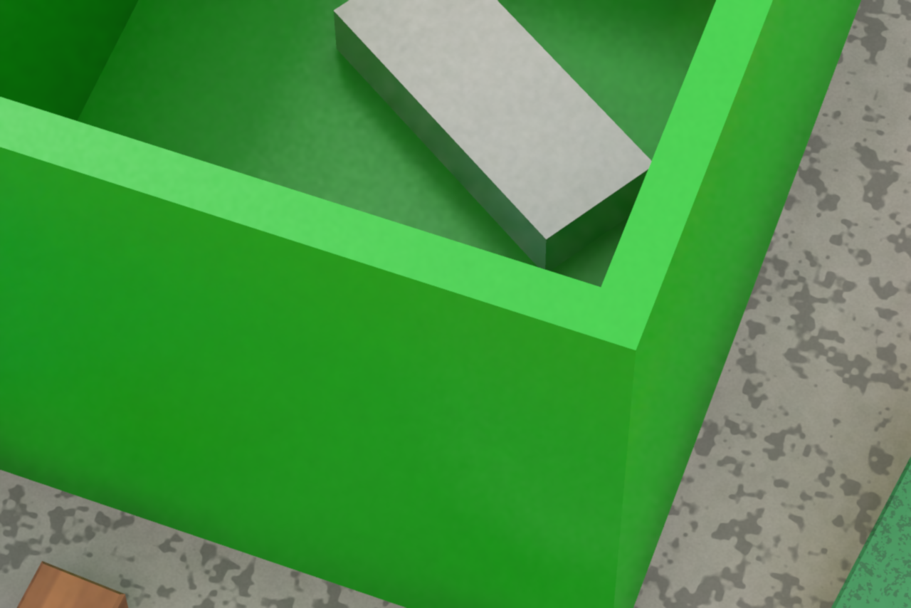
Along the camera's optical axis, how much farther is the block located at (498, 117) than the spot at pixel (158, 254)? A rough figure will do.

16 cm

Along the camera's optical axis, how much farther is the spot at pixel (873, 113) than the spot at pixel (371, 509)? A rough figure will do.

11 cm

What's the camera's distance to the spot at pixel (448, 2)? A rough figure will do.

86 cm

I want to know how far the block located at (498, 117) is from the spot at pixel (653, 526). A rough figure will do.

13 cm

